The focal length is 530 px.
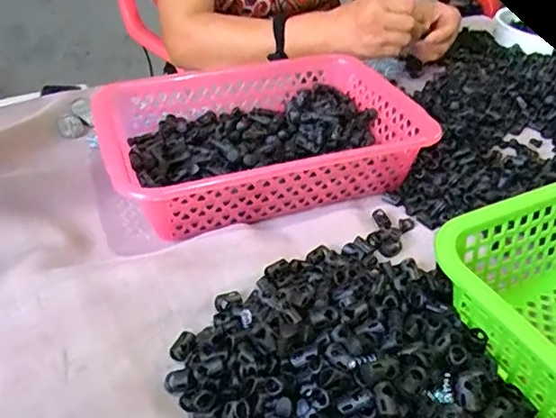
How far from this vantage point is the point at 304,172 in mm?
467

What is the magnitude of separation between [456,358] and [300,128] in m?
0.333

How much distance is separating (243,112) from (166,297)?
283 millimetres

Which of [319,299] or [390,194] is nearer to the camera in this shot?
[319,299]

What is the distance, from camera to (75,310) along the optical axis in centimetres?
38.4

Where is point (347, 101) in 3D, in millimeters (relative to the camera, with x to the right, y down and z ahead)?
(83, -129, 632)

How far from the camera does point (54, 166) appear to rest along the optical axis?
555 millimetres

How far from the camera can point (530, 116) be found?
682mm

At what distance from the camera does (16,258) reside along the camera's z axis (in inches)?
17.08

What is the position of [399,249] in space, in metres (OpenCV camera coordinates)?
(0.109, 0.037, 0.472)

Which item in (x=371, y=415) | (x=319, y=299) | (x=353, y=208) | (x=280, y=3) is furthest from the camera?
(x=280, y=3)

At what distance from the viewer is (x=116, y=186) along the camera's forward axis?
0.420 metres

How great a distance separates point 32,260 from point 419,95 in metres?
0.519

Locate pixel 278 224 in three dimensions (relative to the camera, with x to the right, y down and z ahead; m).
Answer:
(0.000, 0.015, 0.499)

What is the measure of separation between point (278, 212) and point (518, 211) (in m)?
0.209

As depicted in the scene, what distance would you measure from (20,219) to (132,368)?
0.196m

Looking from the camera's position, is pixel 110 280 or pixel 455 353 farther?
pixel 110 280

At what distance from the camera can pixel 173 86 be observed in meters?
0.585

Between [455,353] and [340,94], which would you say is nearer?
[455,353]

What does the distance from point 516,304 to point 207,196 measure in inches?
10.33

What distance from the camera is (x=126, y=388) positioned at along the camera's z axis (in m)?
0.346

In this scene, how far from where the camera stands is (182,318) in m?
0.389

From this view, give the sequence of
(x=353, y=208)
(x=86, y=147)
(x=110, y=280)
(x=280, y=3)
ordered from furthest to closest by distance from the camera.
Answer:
(x=280, y=3) → (x=86, y=147) → (x=353, y=208) → (x=110, y=280)
